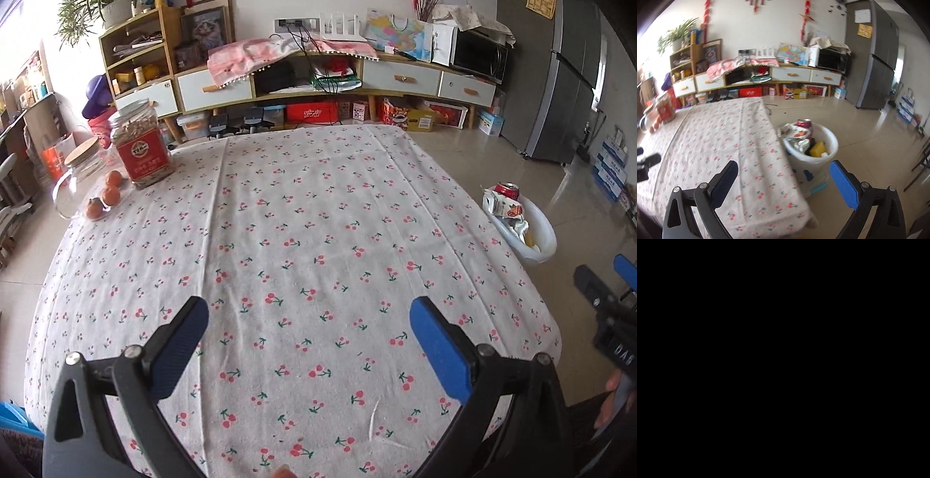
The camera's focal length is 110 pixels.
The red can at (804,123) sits 15 in from the camera.
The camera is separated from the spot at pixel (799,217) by 6 in.
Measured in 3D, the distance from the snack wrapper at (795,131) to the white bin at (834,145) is 5 in.
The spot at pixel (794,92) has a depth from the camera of 50 in.
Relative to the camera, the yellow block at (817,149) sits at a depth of 14 in.
